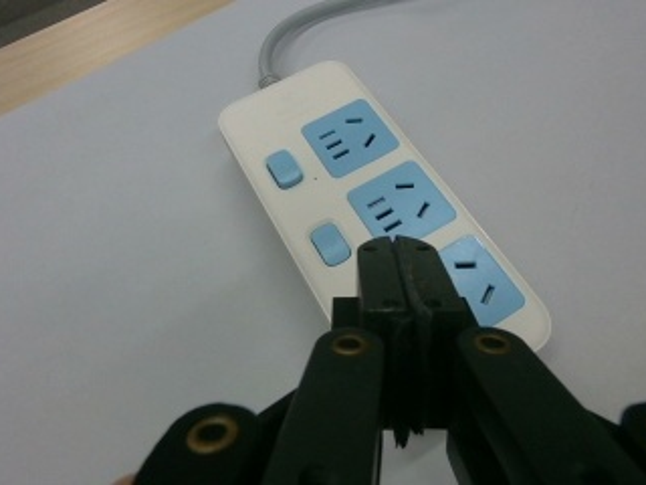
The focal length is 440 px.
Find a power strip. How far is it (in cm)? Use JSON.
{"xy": [350, 186], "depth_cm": 18.6}
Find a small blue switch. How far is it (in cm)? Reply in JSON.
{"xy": [326, 237], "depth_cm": 17.6}
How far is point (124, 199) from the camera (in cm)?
22.6
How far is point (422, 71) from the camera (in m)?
0.254
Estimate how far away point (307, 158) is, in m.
0.194
